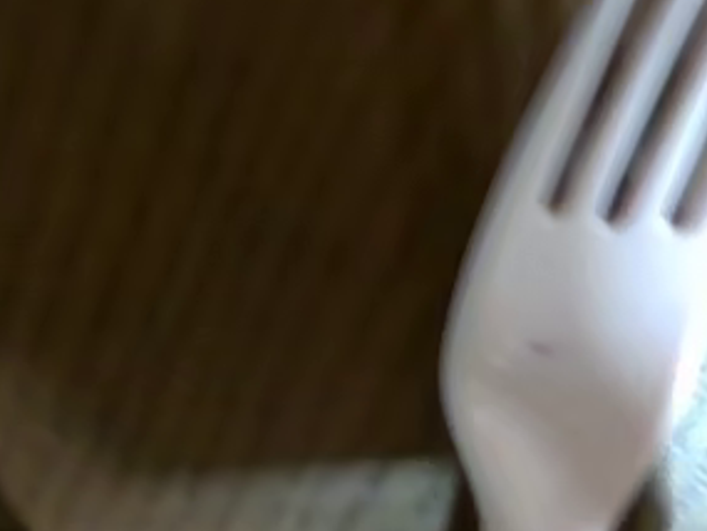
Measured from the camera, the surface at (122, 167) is 3.0 inches away.
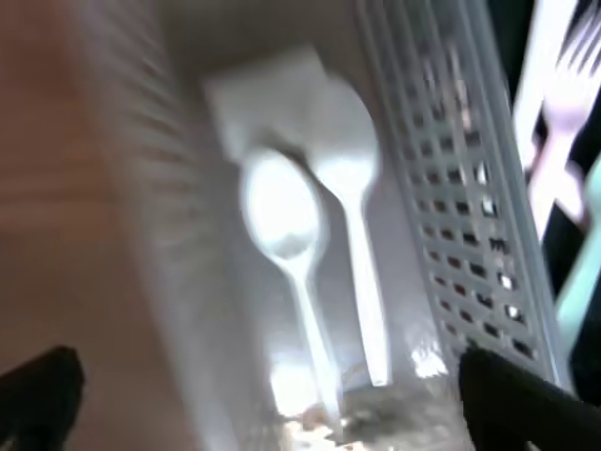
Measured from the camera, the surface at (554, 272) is 9.3 inches away.
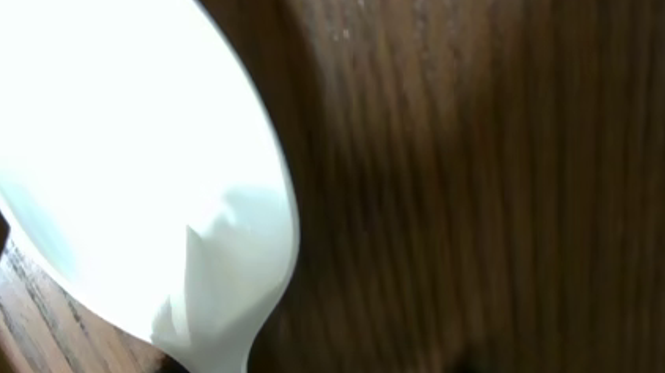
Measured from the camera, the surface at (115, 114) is 2.5 inches away.
